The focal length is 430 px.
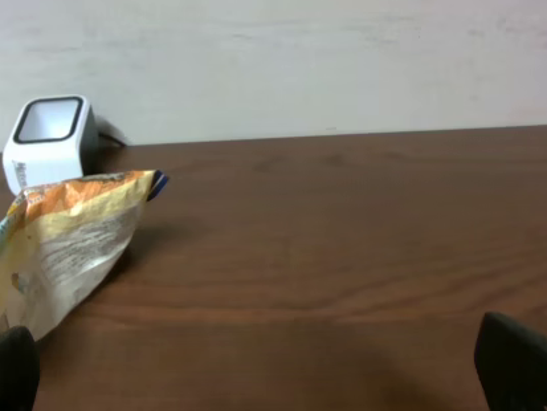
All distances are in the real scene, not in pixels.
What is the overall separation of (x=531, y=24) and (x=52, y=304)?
0.61 m

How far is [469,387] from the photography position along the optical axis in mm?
276

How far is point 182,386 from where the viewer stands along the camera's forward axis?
278 mm

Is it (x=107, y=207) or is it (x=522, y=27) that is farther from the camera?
(x=522, y=27)

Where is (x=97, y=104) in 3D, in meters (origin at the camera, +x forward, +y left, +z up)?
(0.568, 0.240, 0.138)

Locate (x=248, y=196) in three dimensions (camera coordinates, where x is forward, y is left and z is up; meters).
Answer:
(0.480, 0.029, 0.010)

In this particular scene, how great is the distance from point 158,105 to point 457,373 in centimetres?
46.9

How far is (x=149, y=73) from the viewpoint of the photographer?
55.0 centimetres

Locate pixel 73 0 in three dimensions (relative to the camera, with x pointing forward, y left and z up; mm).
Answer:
(497, 240, 246)

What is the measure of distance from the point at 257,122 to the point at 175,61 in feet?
0.44

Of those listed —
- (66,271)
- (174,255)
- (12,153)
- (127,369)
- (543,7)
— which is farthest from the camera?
(543,7)

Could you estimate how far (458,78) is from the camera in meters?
0.58

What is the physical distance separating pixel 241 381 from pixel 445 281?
0.607ft

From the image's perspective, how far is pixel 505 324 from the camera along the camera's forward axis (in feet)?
0.29

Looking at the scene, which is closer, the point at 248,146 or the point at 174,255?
the point at 174,255

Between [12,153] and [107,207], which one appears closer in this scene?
[107,207]

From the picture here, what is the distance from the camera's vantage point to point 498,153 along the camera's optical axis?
1.805ft

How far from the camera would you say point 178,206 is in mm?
468

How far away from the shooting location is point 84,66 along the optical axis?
540mm

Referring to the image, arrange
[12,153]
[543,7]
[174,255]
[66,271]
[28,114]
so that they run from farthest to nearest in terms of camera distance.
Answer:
[543,7] > [28,114] > [12,153] > [174,255] > [66,271]

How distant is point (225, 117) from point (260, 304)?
12.75 inches

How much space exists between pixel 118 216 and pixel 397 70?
41.6 cm

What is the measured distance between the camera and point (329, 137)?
613 mm
